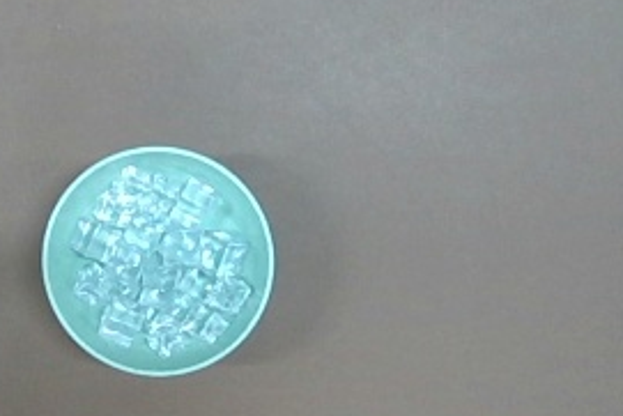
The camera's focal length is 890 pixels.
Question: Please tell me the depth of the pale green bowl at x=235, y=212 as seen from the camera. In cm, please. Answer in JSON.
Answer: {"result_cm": 54.6}

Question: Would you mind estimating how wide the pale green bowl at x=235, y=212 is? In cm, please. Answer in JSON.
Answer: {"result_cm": 13.7}

